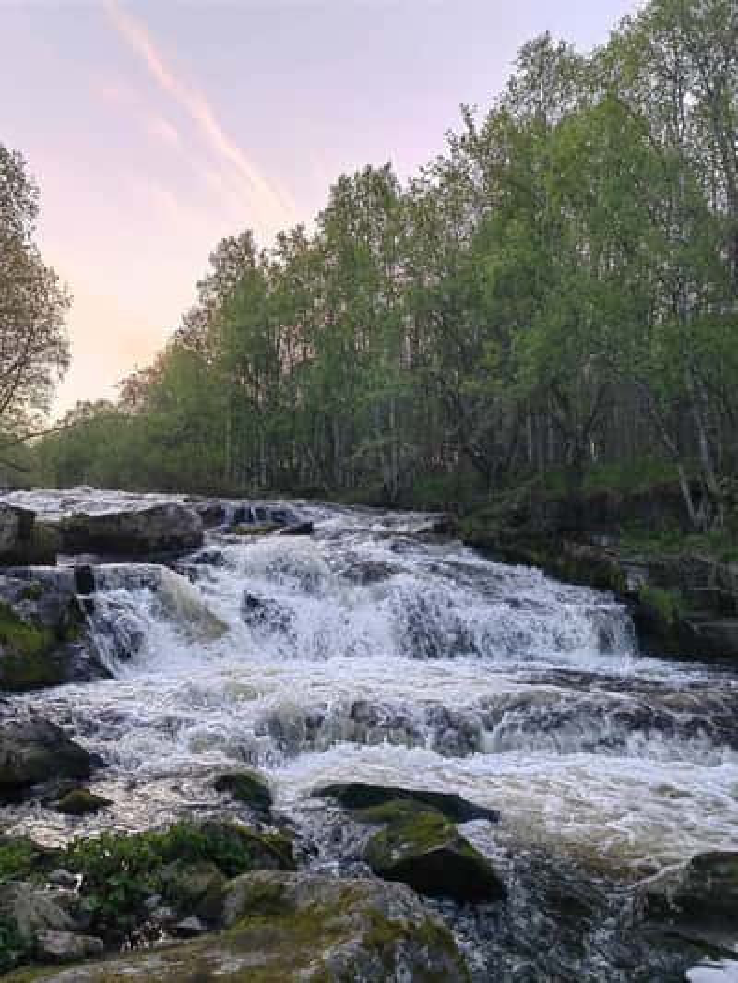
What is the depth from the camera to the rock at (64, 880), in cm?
590.2
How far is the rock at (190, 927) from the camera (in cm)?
533.6
